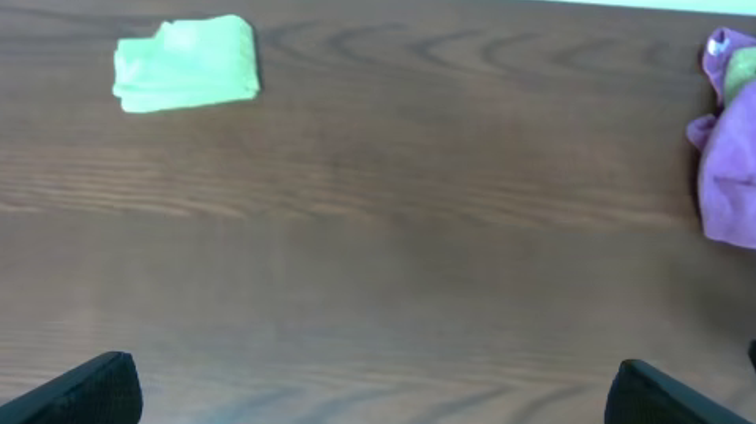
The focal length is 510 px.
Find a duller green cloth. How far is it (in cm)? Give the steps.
Location: (185, 68)
Edges: (115, 72), (254, 55)
Apparent size = √((254 - 115)² + (72 - 55)²) = 140 px
Physical size ≈ 16.3 cm
Depth = focal length × physical size / apparent size = 510 × 16.3 / 140 = 59.4 cm
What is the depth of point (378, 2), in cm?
71.8
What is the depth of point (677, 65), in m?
0.727
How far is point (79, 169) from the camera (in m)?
0.581
